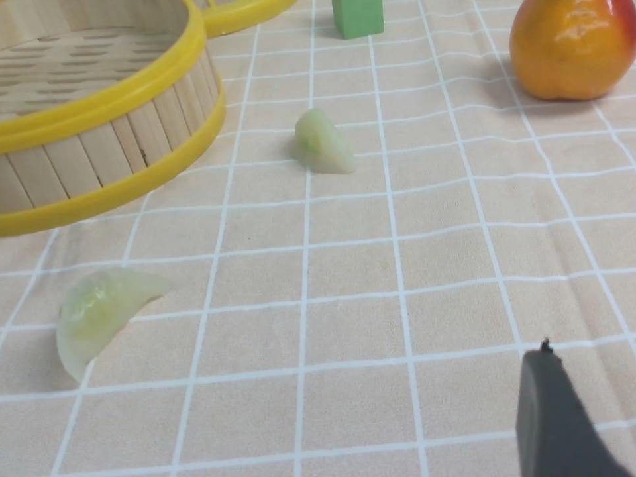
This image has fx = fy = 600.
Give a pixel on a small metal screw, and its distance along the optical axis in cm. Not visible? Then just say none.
none

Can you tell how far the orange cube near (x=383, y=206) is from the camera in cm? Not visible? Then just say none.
none

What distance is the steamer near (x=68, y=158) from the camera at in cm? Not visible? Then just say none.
From where the picture was taken, the steamer near (x=68, y=158) is about 34.8 cm away.

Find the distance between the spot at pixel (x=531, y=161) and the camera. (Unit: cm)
The estimated depth of the spot at pixel (x=531, y=161) from the camera is 35.5 cm.

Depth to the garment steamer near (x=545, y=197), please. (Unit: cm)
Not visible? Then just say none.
none

